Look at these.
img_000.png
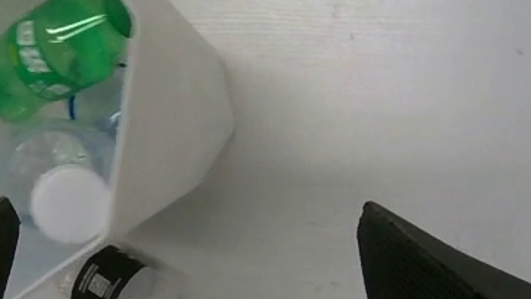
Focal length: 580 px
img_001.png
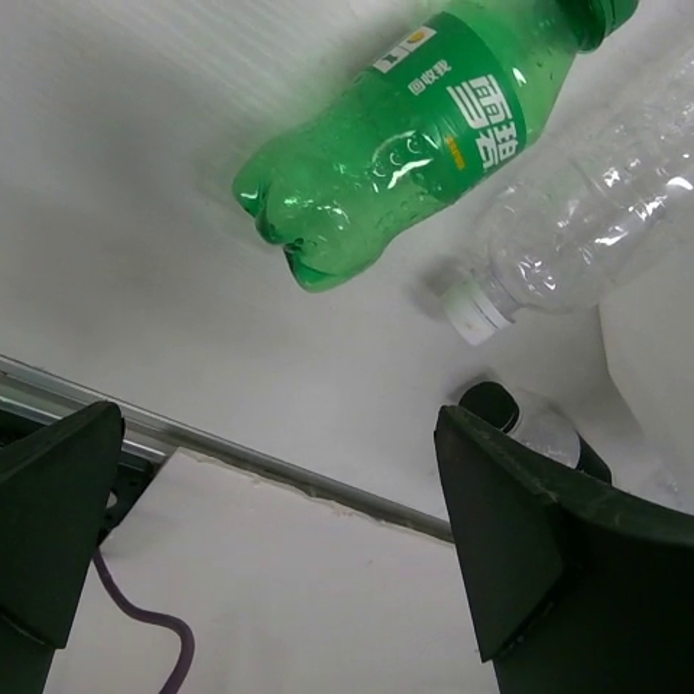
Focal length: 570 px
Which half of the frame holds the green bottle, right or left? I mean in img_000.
left
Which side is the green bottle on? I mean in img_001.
right
